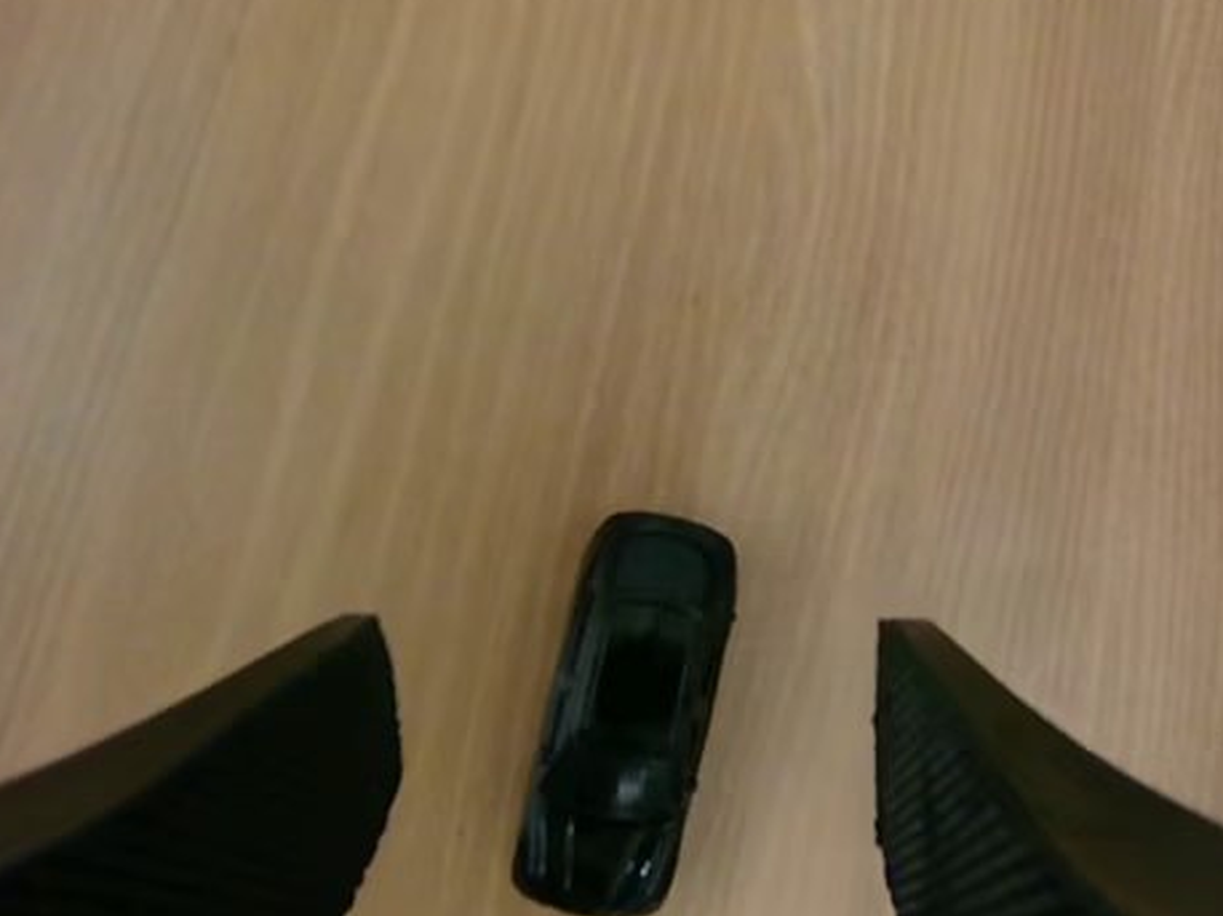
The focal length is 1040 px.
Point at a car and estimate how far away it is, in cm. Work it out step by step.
Location: (626, 711)
Opposite edges: (583, 913), (672, 520)
Span in pixels = √((672 − 583)² + (913 − 520)²) = 403 px
True span ≈ 6.6 cm
Depth = focal length × true span ÷ span in pixels = 1040 × 6.6 ÷ 403 = 17.0 cm
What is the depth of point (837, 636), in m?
0.200
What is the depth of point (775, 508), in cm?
20.2
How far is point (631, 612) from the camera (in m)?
0.171
